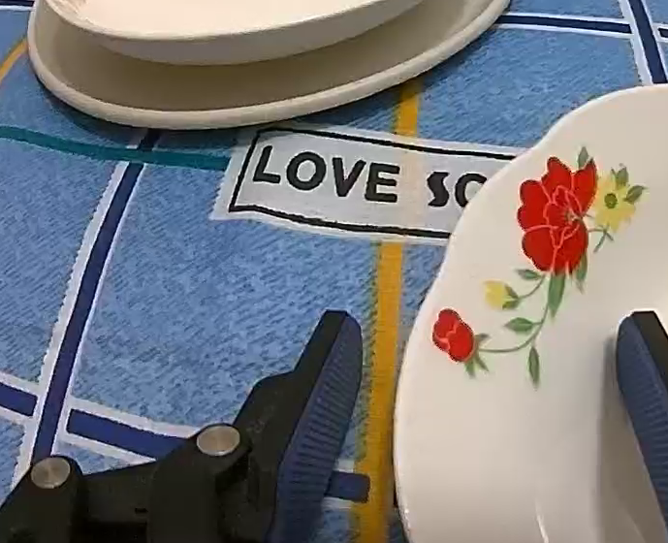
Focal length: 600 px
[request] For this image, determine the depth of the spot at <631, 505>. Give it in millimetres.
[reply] Roughly 100 millimetres.
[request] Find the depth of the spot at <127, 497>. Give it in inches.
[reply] Depth: 3.3 inches.
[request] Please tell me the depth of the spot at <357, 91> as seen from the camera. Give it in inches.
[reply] Its depth is about 6.2 inches.
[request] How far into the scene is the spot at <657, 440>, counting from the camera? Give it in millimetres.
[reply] 86 millimetres or so.
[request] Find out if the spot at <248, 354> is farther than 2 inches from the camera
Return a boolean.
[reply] True
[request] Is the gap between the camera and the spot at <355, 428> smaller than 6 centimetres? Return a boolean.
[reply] False
